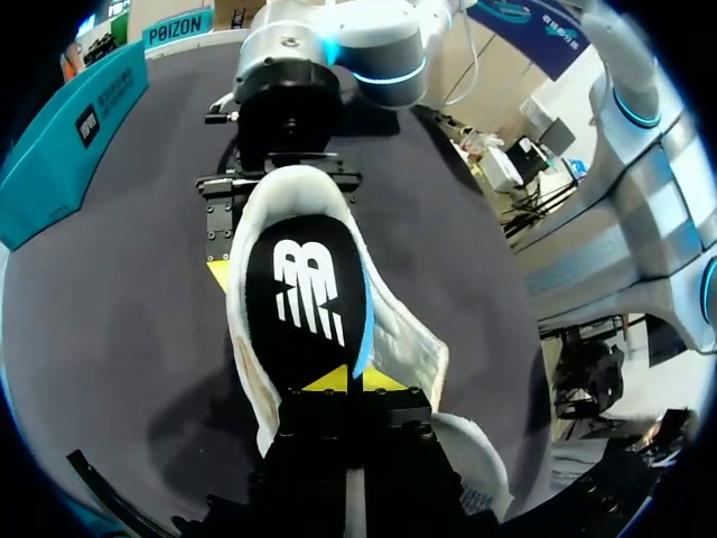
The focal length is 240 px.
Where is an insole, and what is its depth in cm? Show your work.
Pixel: (309, 311)
Endpoints: (247, 319), (367, 281)
Apparent size = √((367 − 247)² + (319 − 281)²) = 126 px
True size ≈ 6.0 cm
Depth = focal length × true size / apparent size = 240 × 6.0 / 126 = 11.4 cm
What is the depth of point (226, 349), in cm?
16.6
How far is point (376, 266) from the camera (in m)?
0.238
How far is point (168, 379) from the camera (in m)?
0.137
